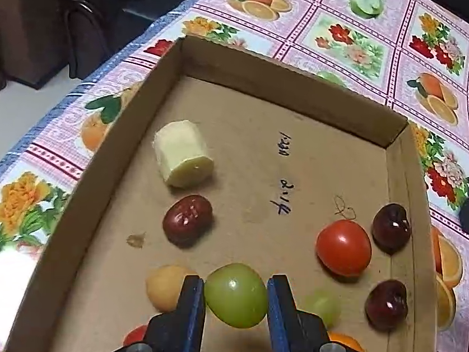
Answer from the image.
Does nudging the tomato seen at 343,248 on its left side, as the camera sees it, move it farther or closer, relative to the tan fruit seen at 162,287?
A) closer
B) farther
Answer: B
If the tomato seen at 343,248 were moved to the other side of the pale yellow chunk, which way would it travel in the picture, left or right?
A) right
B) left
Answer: B
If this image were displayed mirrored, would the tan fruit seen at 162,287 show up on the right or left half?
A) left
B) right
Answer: B
